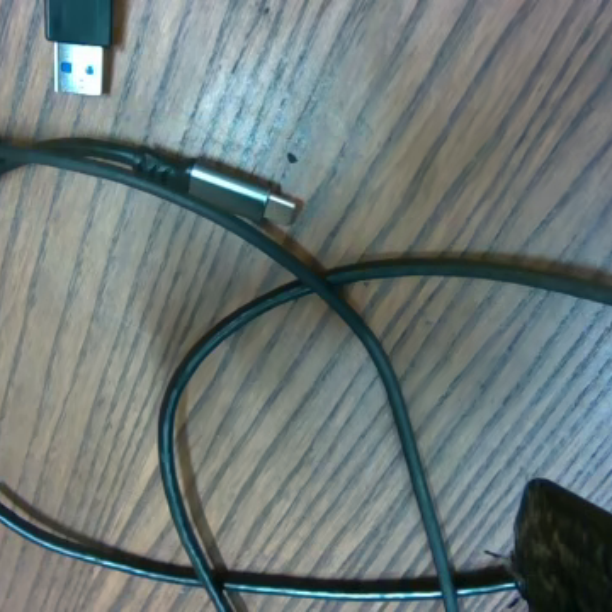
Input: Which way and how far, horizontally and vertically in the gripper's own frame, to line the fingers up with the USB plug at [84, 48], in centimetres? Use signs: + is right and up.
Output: (-4.4, 7.2)
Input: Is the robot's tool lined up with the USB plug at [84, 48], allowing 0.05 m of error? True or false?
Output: false
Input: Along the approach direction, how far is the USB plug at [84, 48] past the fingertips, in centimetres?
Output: 8.4
